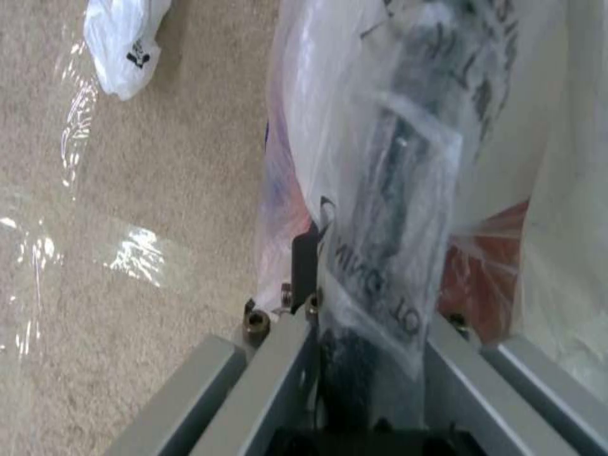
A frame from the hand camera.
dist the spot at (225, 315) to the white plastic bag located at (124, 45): 21 cm
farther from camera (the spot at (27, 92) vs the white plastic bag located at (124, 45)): The spot at (27, 92)
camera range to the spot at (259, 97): 32 cm
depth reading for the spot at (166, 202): 32 cm
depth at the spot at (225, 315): 34 cm
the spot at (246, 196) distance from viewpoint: 33 cm
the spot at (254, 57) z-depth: 31 cm
